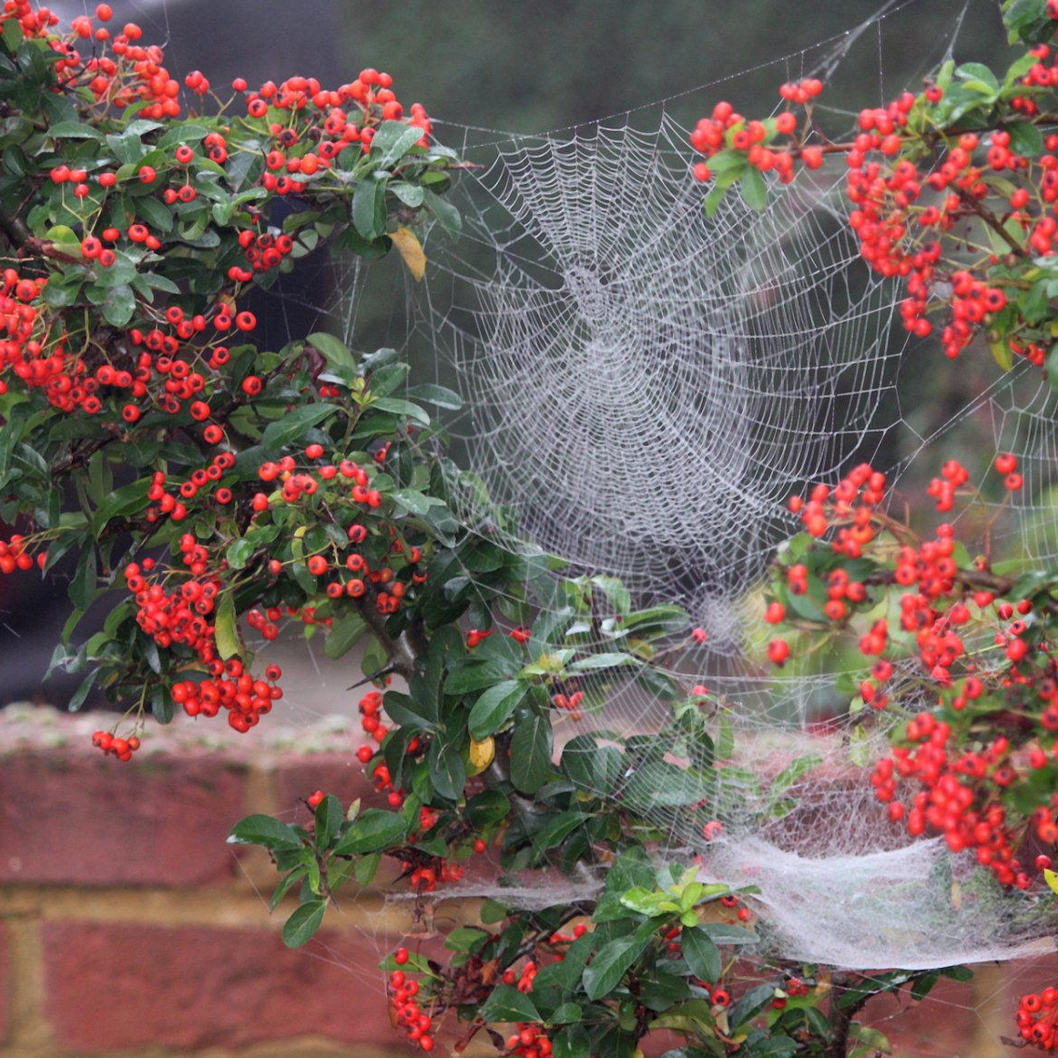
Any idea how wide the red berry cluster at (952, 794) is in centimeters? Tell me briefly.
Best guess: 4.9cm.
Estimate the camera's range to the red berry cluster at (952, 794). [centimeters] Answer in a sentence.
I'd estimate 73.0cm.
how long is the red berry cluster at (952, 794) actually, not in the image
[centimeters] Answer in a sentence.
It comes to about 7.3cm.
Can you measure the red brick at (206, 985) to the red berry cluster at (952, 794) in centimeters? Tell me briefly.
Straight line: 53.6cm.
